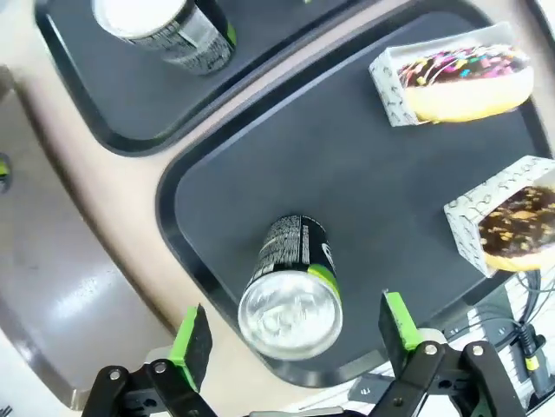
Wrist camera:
how far apart the Pepsi can at (290, 290) and the spot at pixel (143, 329)
In cm, please. 25.6
Is the distance from the camera to the spot at pixel (509, 189) smaller than the distance from the camera to the Pepsi can at (290, 290)? No
Could you check if the spot at pixel (442, 175) is closer to the camera than 10 cm? No
